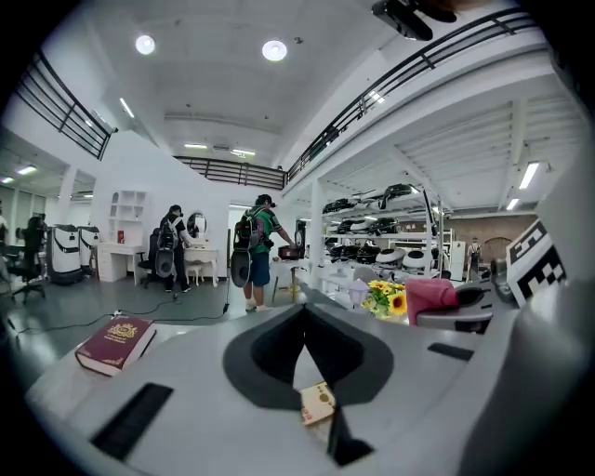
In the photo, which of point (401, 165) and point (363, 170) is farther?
point (363, 170)

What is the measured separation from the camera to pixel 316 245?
2.76m

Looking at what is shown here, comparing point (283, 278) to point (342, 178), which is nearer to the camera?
point (283, 278)

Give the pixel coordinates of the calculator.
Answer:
[317, 403]

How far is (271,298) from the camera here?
211.4 cm

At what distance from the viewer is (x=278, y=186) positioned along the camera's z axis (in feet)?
15.78

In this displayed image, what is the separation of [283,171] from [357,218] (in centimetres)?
376.7

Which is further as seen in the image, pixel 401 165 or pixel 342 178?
pixel 342 178

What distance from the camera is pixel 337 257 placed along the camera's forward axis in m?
2.37

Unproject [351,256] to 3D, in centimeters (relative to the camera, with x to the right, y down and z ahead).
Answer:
(81.1, 30.8, 211.0)

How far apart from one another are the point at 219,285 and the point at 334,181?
11.212 feet

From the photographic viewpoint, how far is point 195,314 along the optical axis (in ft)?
4.69

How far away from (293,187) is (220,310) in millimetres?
3570

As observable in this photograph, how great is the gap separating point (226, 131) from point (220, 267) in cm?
486.4

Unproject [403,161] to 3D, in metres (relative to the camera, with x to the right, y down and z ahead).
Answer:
(1.747, -1.283, 1.893)

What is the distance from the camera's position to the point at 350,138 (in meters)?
1.87

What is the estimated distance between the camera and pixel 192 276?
8.059 ft

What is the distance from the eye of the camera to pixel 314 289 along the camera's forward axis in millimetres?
2836
